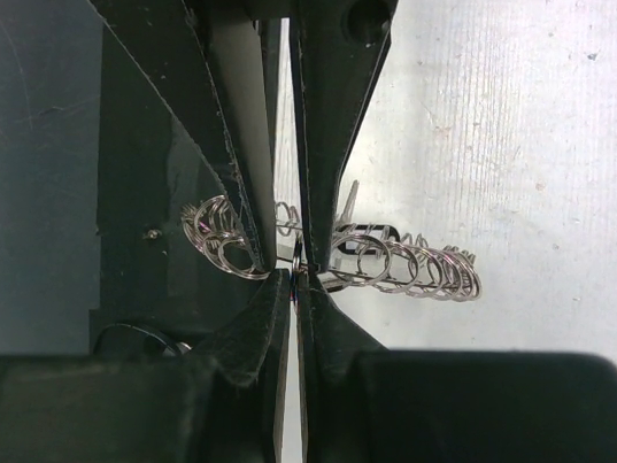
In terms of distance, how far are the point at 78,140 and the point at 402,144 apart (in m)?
0.277

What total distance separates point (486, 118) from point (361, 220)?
115 millimetres

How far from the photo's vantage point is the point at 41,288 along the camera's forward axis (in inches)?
15.89

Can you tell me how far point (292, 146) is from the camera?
0.353m

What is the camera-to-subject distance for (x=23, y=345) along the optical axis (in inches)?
16.13

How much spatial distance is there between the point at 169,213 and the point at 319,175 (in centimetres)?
28.9

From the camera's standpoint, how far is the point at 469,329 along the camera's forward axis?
329 millimetres

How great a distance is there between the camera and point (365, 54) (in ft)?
0.285

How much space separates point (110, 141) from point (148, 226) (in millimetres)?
81

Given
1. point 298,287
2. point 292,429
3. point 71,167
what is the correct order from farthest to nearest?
point 71,167, point 292,429, point 298,287

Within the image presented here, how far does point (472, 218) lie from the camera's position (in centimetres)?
32.6

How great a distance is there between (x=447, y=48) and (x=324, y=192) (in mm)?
262

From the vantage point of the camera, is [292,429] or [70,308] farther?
[70,308]

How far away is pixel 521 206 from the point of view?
319 millimetres

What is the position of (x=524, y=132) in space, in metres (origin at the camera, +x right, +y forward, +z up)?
(0.152, 0.317, 0.069)

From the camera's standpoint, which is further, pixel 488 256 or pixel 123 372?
pixel 488 256

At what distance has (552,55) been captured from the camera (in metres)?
0.311

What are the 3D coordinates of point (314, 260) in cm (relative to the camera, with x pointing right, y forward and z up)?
(0.2, 13.4, -0.8)

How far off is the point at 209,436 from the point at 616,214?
34.4 centimetres

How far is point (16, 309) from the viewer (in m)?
0.410

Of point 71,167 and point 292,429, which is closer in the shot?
point 292,429

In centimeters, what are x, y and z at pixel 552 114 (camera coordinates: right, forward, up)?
(16.9, 31.3, 8.1)

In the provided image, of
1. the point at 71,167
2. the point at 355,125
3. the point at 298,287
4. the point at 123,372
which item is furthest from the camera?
the point at 71,167
